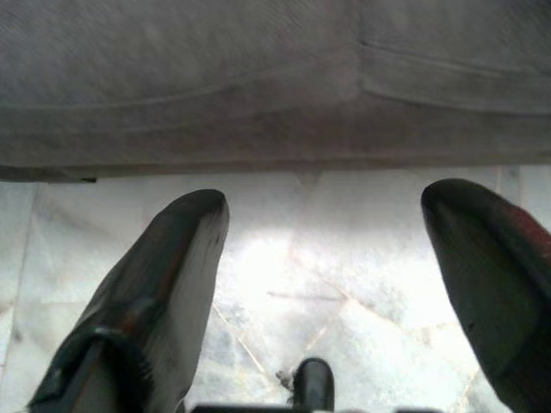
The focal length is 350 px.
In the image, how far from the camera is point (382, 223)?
67.1 centimetres

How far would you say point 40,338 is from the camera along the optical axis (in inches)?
27.87

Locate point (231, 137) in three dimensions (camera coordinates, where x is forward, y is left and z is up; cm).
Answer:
(45.0, 5.9, 8.2)

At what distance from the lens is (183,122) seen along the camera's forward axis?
413 millimetres

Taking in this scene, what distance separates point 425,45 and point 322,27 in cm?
9.7

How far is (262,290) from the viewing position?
662 millimetres

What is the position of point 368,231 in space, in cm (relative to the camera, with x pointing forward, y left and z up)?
(67.0, -17.5, -5.9)

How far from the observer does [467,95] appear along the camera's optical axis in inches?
14.19

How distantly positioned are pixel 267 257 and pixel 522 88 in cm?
47.8

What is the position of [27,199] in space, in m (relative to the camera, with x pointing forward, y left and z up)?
(0.796, 0.573, 0.004)

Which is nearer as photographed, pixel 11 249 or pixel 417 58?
pixel 417 58

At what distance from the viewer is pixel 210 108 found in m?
0.39

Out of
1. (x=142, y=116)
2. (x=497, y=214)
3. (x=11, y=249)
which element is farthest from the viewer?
(x=11, y=249)

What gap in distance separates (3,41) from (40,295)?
581 millimetres

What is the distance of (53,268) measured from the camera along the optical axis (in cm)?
74.3

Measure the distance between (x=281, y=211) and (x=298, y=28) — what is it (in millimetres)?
419

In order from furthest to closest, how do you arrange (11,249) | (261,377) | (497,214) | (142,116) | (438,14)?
(11,249) > (261,377) > (142,116) > (438,14) > (497,214)

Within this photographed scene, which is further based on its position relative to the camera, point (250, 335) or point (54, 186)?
point (54, 186)

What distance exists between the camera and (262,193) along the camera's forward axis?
715mm

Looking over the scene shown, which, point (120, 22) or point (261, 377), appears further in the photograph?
point (261, 377)

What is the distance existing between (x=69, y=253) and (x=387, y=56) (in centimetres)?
73.9

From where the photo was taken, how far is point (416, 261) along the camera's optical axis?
64.5cm

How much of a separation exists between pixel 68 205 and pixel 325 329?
0.62 meters
